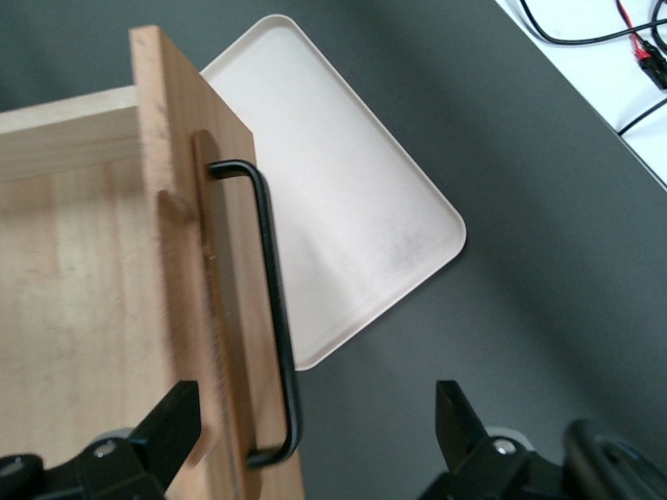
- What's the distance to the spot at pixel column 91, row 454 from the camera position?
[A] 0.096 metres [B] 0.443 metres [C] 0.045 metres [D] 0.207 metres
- A
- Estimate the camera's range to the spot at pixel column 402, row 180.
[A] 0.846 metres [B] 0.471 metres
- B
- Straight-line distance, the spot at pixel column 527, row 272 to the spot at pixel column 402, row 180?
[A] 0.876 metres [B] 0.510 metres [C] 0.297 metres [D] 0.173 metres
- D
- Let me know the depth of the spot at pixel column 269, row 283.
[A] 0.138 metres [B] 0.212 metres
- B
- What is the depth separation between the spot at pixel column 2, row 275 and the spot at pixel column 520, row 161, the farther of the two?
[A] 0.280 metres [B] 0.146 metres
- B
